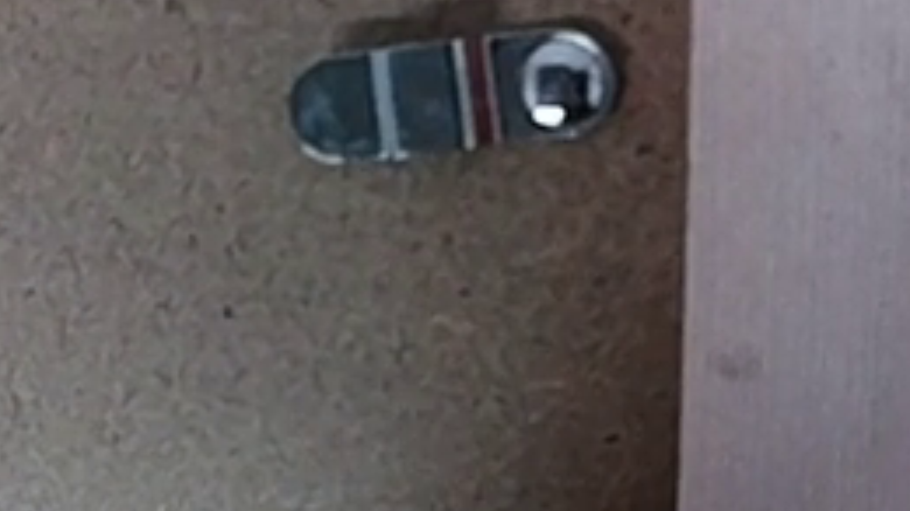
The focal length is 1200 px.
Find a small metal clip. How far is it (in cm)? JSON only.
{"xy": [393, 103], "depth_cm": 9.0}
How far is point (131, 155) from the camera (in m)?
0.10
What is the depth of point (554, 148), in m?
0.09
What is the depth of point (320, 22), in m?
0.09
